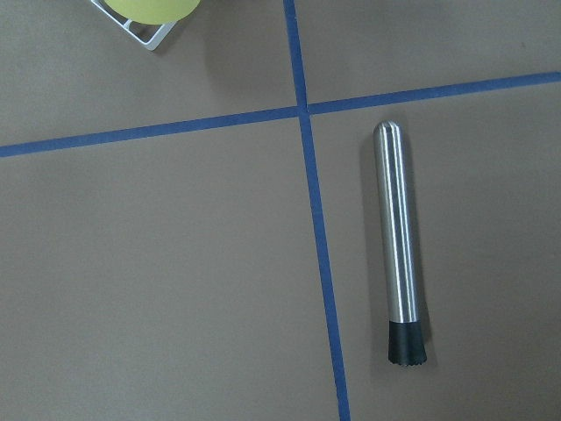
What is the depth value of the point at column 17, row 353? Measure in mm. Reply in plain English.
From the lens, the point at column 17, row 353 is about 374 mm away.

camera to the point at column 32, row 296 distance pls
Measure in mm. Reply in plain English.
The estimated depth of the point at column 32, row 296 from the camera is 373 mm.

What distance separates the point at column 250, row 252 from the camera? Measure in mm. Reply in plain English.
The picture puts the point at column 250, row 252 at a depth of 371 mm.

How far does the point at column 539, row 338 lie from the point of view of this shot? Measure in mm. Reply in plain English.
Looking through the camera, the point at column 539, row 338 is about 370 mm away.

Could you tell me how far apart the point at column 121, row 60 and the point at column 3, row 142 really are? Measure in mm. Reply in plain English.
The distance of the point at column 121, row 60 from the point at column 3, row 142 is about 131 mm.

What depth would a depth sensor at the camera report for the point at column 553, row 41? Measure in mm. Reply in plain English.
The point at column 553, row 41 lies at roughly 367 mm from the camera.

